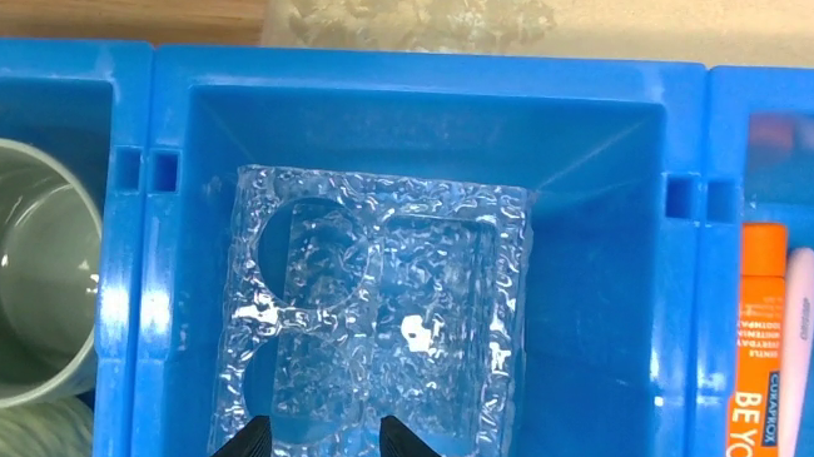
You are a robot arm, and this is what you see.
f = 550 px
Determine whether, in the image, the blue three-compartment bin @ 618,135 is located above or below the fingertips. above
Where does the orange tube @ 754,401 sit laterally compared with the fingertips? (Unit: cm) right: 17.7
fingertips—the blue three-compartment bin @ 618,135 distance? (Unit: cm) 12.4
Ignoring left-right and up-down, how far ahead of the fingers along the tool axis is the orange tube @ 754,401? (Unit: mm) 47
